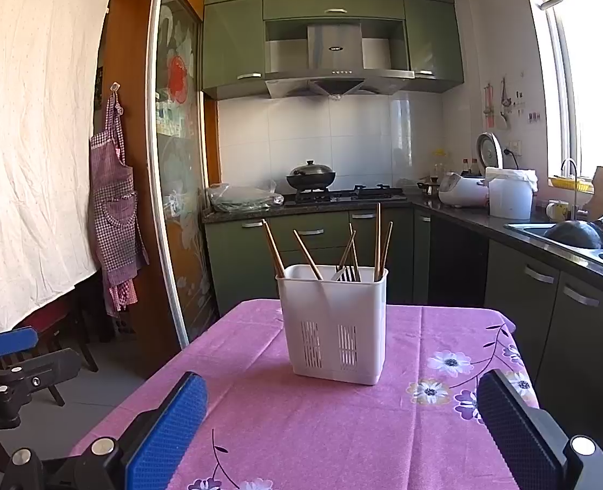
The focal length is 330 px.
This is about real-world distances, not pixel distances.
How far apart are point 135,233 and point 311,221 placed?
1.010 meters

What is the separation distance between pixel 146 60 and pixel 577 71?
81.62 inches

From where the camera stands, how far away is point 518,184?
1.181 m

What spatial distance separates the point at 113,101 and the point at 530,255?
1.802 metres

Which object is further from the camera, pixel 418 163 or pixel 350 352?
pixel 418 163

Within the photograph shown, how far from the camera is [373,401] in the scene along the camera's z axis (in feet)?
1.315

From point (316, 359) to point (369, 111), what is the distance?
2301mm

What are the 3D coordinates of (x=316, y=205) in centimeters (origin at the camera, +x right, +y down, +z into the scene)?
(8.4, -23.3, 197.6)

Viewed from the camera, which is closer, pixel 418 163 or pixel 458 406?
pixel 458 406

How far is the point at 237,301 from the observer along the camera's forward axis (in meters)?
2.113

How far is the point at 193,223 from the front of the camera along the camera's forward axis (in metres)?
1.901

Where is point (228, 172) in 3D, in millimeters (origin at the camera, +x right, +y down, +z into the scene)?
(-556, -556, 2454)

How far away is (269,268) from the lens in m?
2.060

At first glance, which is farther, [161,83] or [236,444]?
[161,83]

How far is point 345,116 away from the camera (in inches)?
93.60

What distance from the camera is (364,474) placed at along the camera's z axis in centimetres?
28.1

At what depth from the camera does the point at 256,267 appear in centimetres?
205.8
